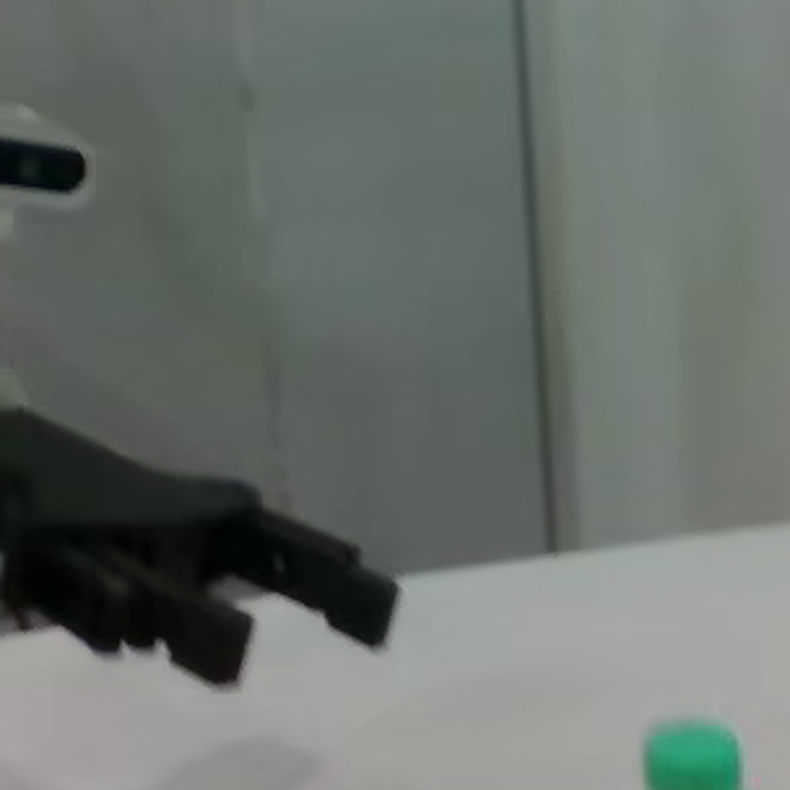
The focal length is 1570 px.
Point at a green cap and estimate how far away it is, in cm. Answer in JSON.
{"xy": [692, 762], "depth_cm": 34.0}
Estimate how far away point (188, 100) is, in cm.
211.4
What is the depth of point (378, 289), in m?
2.216
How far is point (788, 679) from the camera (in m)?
0.671
